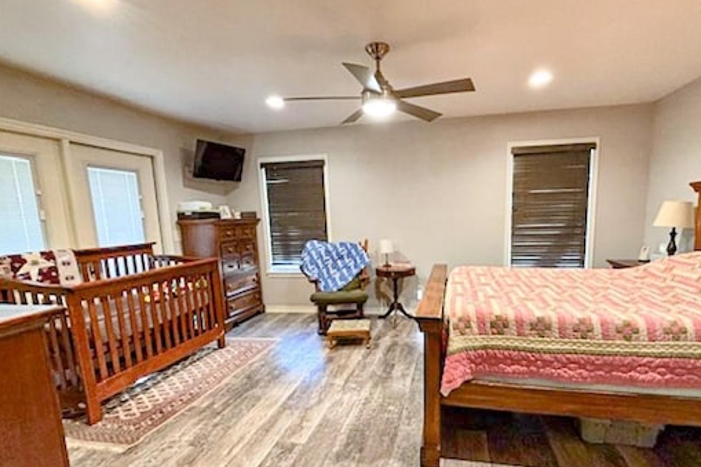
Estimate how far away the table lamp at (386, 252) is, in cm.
456.6
